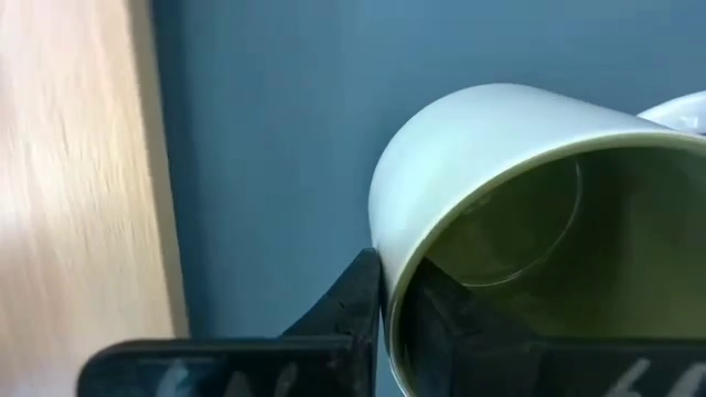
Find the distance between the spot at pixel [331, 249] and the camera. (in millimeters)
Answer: 180
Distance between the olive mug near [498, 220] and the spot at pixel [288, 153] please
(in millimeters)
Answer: 94
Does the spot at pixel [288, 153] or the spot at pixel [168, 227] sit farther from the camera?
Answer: spot at pixel [288, 153]
